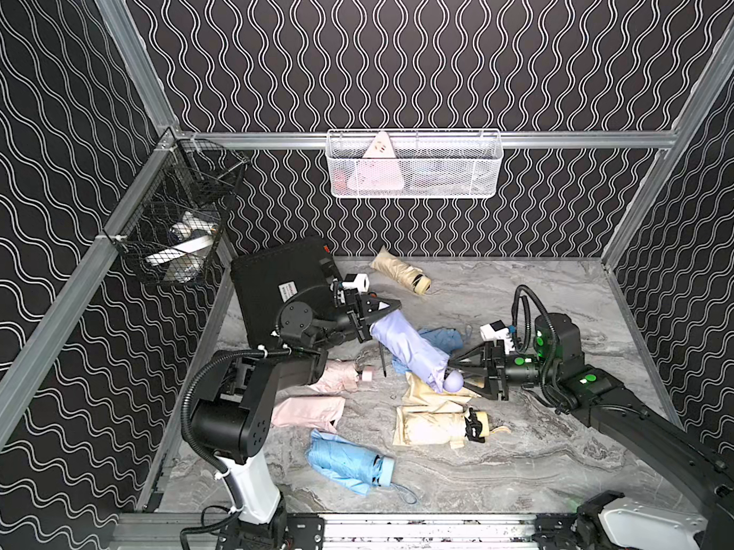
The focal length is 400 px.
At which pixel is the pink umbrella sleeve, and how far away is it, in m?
(317, 412), 0.873 m
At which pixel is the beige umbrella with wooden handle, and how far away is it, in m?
(415, 425), 0.857 m
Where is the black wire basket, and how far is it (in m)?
(169, 230), 0.858 m
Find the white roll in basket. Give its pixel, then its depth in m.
(189, 240), 0.772 m
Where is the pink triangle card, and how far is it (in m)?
(366, 175), 0.896 m
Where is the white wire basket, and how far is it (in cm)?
(417, 172), 97.5 cm
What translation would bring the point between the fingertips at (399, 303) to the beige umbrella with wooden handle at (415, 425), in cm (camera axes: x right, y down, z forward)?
3.3, 26.3, 6.9
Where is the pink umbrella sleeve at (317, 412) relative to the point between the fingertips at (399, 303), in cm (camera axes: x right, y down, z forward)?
-18.0, 24.0, 8.5
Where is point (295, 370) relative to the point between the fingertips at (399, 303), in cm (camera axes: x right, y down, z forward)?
-17.3, 11.1, -12.6
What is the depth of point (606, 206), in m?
1.12
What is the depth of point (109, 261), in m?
0.71
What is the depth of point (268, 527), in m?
0.64
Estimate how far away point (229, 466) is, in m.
0.53
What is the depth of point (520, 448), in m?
0.87
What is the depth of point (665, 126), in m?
0.94
